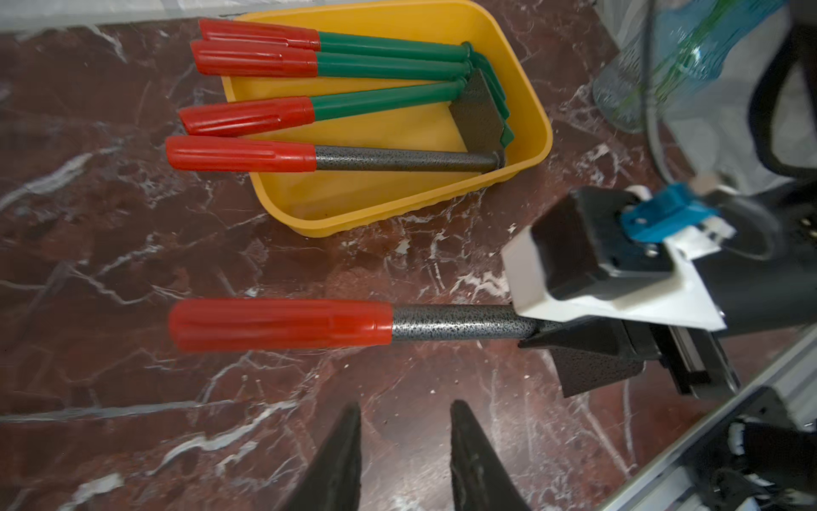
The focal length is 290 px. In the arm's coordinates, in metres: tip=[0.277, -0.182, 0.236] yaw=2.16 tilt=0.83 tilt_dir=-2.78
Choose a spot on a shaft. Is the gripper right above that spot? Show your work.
Shaft: pixel (421, 322)
Spot straight below the gripper: (356, 378)
Gap right in the picture ≈ 0.024 m
Gap up in the picture ≈ 0.037 m
Picture right, in the arm's axes = (cos(yaw), sin(yaw)) = (cos(2.16), sin(2.16)) = (-0.556, 0.831)
Picture up, in the arm's axes = (-sin(yaw), cos(yaw)) = (-0.831, -0.556)
Move = gap right · picture right + gap up · picture up = 0.024 · (-0.556, 0.831) + 0.037 · (-0.831, -0.556) = (-0.044, -0.001) m
Goal = tip + move = (0.277, -0.182) + (-0.044, -0.001) = (0.233, -0.183) m
Length of the move = √((-0.044)² + (-0.001)²) = 0.044 m
Lined up (within 0.02 m)? 0.044 ≥ 0.02, so no
